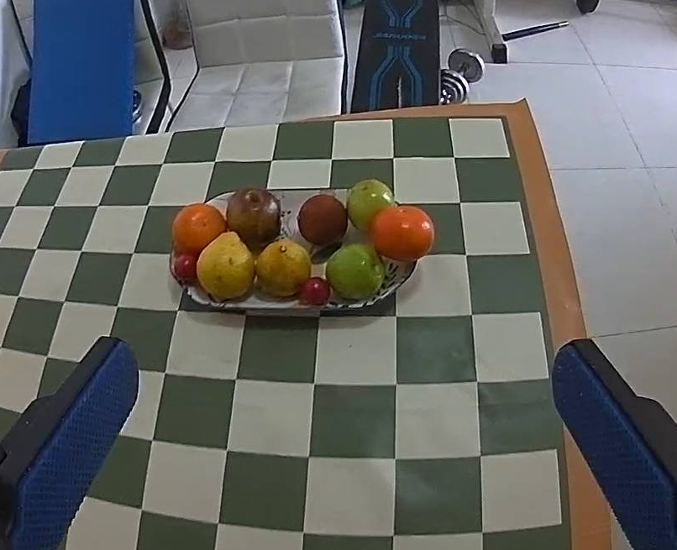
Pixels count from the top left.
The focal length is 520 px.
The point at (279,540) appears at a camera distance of 43 cm.
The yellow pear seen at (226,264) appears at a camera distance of 52 cm.
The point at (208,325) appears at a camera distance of 55 cm.
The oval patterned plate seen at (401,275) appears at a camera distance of 54 cm.
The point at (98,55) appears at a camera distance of 107 cm.
